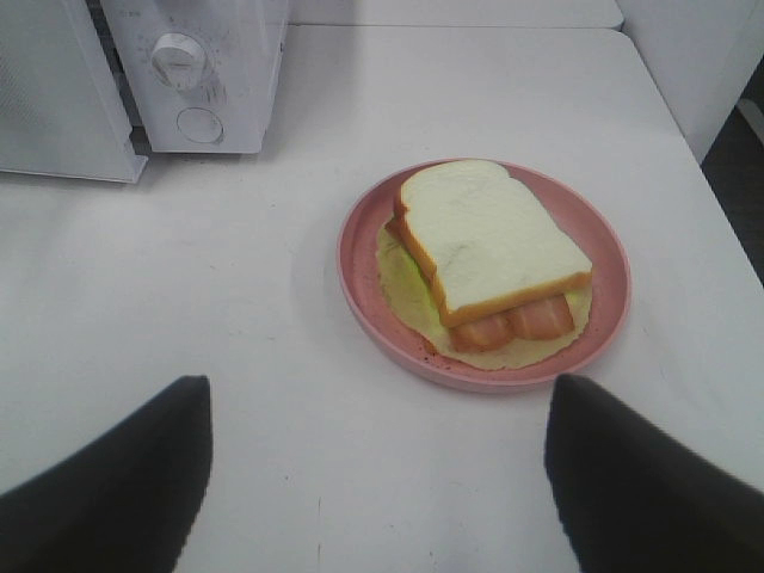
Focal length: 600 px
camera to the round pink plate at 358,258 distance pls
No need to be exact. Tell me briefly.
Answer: In this image, the depth of the round pink plate at 358,258 is roughly 45 centimeters.
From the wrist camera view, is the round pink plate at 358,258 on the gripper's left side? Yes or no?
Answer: yes
